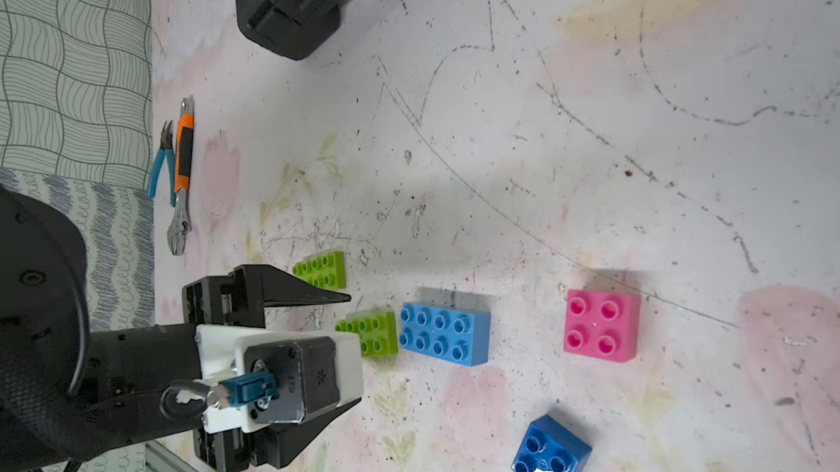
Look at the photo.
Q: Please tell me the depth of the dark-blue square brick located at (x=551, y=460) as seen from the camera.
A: Around 22.9 centimetres.
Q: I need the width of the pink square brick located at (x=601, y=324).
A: Around 3.6 centimetres.
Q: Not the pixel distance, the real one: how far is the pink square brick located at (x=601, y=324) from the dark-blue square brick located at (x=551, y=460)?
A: Around 7.4 centimetres.
